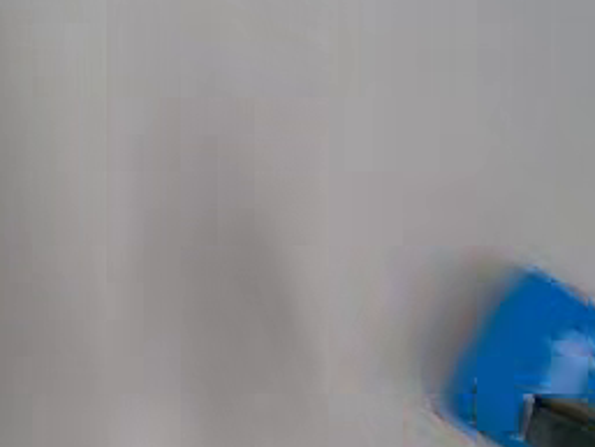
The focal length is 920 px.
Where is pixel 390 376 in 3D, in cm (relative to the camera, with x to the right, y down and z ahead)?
(1.7, 2.8, 17.0)

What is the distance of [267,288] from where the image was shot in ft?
0.572

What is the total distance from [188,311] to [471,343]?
5.3cm

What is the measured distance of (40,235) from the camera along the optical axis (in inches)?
6.69

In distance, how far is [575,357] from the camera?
6.32 inches

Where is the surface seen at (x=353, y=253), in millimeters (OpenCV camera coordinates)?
(10, 6, 181)

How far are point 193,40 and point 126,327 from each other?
0.067 metres

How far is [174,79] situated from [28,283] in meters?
0.054

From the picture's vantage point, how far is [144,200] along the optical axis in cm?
17.8

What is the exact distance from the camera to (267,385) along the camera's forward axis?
16.5 cm

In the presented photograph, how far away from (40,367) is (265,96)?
0.074 metres

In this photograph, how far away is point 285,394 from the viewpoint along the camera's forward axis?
0.165 metres

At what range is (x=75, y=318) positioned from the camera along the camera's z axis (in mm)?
164

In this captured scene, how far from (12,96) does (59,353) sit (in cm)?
5.6

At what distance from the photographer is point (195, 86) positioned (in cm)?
19.3

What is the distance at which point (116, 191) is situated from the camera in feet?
0.584

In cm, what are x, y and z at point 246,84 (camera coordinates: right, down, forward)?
(-1.1, -2.8, 19.5)

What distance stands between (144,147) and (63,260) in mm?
30
